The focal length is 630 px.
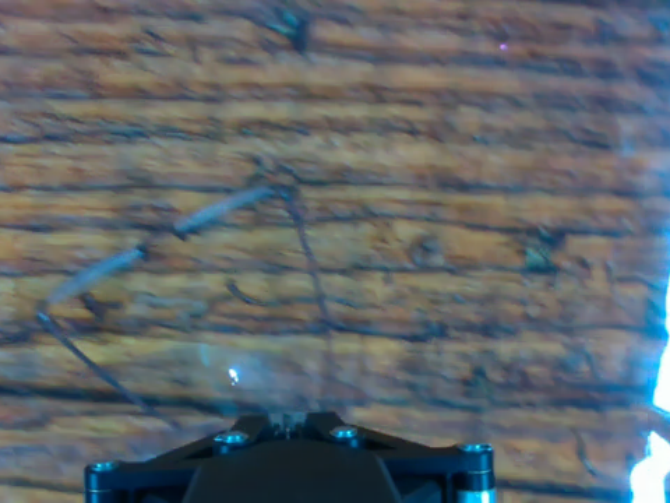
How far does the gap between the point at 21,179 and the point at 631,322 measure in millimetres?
325

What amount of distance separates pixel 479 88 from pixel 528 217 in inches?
2.80

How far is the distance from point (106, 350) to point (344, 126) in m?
0.166

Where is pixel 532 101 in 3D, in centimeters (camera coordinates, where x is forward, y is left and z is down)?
(33.1, -10.1, -7.7)

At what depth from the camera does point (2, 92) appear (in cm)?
29.6

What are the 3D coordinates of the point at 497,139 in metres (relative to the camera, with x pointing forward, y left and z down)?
(0.331, -0.083, -0.058)

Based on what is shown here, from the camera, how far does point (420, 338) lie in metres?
0.337

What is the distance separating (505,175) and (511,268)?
0.161 ft

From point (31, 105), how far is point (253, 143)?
0.108 m

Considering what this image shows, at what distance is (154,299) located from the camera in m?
0.317

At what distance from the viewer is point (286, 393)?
33.1 centimetres

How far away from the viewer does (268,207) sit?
1.048 feet

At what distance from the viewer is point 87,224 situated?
1.011 feet

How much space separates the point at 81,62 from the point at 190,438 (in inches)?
7.72

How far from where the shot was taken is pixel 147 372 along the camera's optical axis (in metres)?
0.320

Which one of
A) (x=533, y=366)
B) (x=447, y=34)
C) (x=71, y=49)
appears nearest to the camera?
(x=71, y=49)

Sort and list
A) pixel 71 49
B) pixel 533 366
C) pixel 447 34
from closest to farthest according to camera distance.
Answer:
pixel 71 49
pixel 447 34
pixel 533 366

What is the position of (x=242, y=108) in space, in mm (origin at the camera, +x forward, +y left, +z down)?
(312, 46, -71)

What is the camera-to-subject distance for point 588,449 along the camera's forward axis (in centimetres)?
35.7

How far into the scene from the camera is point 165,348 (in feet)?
1.050

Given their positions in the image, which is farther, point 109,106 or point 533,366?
point 533,366

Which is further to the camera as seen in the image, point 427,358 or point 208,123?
point 427,358
